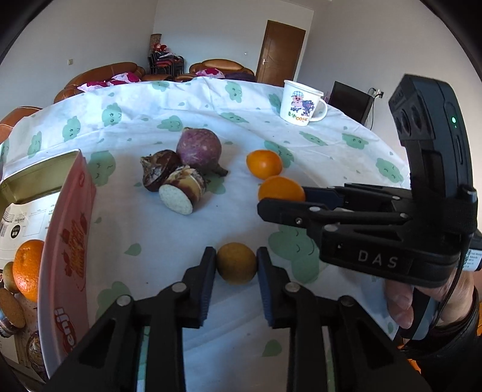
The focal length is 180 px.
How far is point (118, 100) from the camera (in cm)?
27.4
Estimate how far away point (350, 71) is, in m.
1.502
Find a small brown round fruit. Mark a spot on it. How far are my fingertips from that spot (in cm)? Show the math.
Where the fingertips would meet: pixel (235, 254), depth ≈ 13.1 cm
Small brown round fruit: pixel (236, 264), depth ≈ 10.6 cm
Forward = object depth − fingertip depth = 10.6 − 13.1 = -2.5 cm
Right of the fingertips ≈ 0.1 cm
Down from the fingertips ≈ 0.0 cm
Straight-line distance = √(forward² + right² + down²) = √((-2.5)² + 0.1² + 0.0²) = 2.5 cm
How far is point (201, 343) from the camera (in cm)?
8.7
